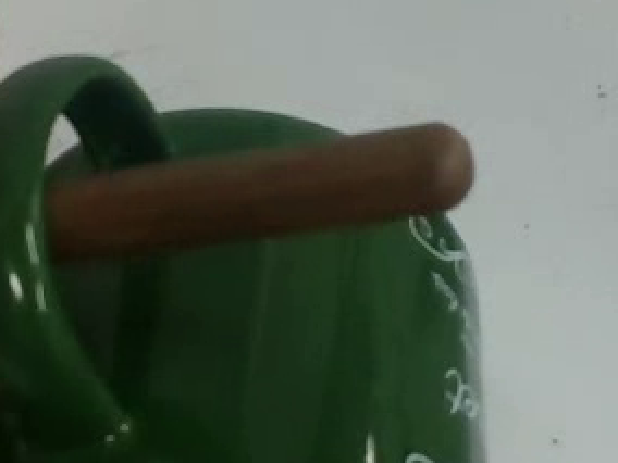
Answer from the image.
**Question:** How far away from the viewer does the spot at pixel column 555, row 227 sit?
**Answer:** 524 mm

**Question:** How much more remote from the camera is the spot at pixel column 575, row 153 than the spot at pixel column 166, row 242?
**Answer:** 405 mm

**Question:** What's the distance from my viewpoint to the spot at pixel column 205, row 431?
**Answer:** 141 mm

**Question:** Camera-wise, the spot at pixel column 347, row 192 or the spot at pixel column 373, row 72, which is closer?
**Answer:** the spot at pixel column 347, row 192

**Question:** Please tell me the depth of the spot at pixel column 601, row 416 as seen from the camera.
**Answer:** 482 mm

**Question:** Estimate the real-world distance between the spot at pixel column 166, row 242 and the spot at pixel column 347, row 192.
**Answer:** 21 mm

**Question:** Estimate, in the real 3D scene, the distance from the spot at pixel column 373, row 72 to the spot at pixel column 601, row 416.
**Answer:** 168 mm

